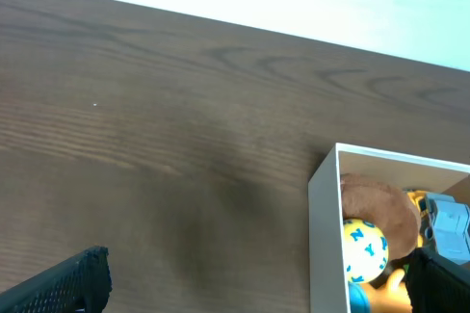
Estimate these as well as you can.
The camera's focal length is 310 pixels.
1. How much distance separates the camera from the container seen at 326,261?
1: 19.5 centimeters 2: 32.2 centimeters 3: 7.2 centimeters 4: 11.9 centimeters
2
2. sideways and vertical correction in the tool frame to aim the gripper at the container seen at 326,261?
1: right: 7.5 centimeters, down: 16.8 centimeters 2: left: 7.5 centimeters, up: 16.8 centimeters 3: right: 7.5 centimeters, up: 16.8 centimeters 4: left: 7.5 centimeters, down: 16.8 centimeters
1
